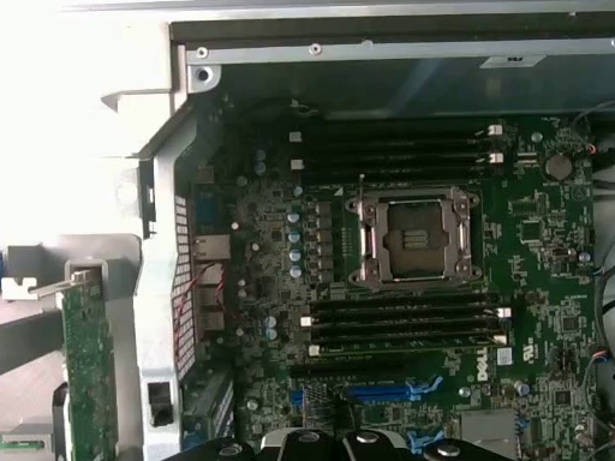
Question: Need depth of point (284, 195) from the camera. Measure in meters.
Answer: 0.360 m.

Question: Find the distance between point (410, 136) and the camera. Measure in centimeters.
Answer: 36.2 cm.

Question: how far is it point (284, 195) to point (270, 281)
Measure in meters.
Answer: 0.066 m.

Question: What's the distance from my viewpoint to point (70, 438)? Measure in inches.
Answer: 11.4 in.

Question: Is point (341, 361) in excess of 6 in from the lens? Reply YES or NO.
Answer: YES.

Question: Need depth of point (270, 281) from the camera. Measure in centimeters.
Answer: 35.7 cm.

